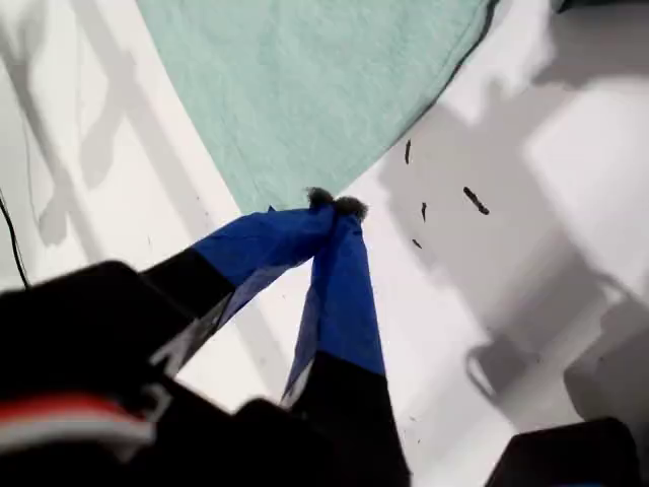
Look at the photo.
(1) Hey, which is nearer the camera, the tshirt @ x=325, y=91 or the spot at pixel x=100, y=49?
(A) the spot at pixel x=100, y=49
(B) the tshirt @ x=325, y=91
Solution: B
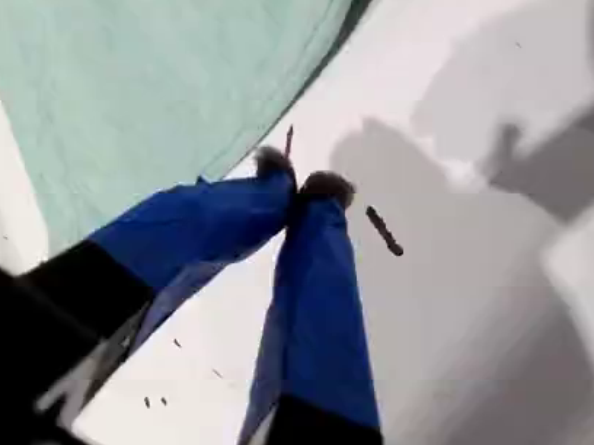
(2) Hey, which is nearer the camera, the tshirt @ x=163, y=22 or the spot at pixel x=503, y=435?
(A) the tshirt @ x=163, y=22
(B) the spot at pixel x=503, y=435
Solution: B
